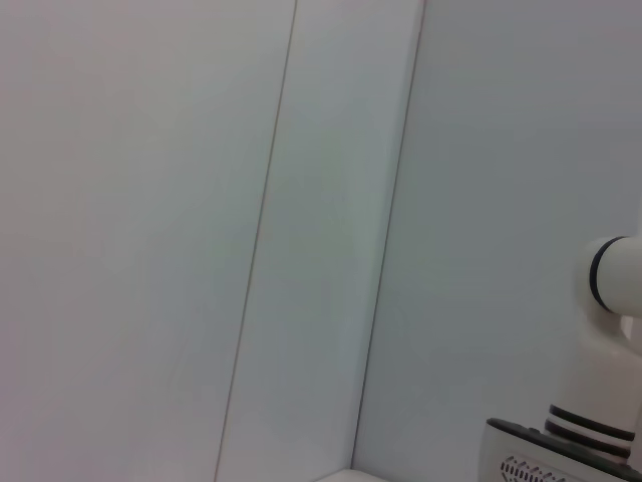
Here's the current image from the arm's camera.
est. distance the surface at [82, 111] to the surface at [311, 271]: 426 mm
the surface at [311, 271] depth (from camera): 852 mm
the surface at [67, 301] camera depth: 506 mm
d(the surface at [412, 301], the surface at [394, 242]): 107 mm
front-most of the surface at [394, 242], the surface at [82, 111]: The surface at [82, 111]
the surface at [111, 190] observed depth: 530 mm
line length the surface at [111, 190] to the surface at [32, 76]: 113 mm
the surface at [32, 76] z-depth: 453 mm
